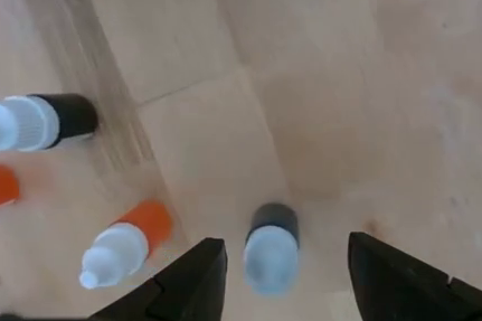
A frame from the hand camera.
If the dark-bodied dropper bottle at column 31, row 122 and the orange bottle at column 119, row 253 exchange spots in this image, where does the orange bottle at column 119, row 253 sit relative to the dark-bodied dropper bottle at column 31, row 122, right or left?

left

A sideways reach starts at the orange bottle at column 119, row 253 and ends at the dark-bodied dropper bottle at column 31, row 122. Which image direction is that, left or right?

left

